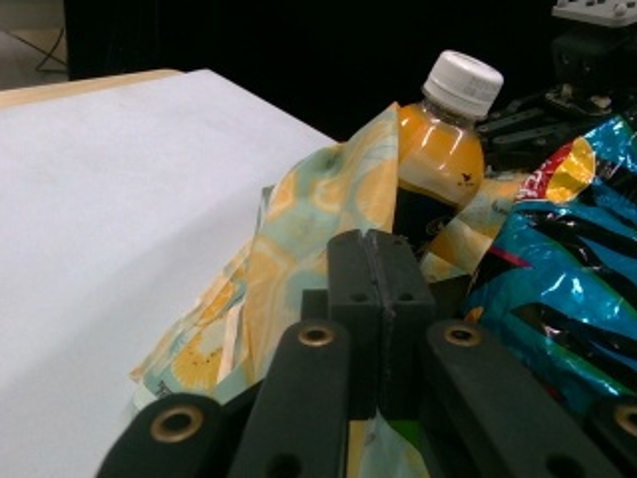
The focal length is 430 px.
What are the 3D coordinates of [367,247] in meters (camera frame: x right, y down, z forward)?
(0.012, 0.002, 0.109)

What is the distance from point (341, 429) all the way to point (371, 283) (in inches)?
1.51

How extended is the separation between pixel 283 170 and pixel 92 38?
1101mm

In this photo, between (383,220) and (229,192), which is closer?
(383,220)

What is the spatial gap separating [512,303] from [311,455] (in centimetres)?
10.2

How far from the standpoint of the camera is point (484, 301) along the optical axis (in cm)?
14.4

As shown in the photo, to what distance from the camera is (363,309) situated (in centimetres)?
8.0

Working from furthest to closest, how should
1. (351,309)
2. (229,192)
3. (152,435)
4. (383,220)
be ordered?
(229,192) > (383,220) > (351,309) > (152,435)

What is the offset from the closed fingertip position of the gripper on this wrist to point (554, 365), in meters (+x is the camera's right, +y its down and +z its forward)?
(0.052, 0.026, 0.001)

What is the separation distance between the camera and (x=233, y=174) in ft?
1.195

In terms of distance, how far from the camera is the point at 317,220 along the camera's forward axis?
173 millimetres

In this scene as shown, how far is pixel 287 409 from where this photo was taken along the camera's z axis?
56mm

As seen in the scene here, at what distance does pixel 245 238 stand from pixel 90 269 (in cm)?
10.2

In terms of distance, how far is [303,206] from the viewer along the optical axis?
18.0cm

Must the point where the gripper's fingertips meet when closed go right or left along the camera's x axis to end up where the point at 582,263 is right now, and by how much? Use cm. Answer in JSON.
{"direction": "right", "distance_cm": 7.0}

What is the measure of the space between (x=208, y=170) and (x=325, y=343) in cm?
31.0

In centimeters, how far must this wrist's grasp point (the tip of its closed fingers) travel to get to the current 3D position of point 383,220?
2.6

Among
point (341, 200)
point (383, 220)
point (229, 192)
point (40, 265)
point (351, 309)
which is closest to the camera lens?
point (351, 309)

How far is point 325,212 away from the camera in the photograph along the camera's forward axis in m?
0.174

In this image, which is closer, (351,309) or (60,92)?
(351,309)

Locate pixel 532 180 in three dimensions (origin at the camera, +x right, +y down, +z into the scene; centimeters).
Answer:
(8.6, -2.4, 17.2)

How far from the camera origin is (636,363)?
0.108 m

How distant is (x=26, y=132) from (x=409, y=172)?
28.9 cm

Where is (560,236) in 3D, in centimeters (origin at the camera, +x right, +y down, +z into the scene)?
(8.0, -0.1, 14.2)

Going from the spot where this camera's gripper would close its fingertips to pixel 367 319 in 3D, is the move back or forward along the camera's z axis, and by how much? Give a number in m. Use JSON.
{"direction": "back", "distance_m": 0.034}

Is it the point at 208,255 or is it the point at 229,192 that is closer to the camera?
the point at 208,255

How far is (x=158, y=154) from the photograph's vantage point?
351 millimetres
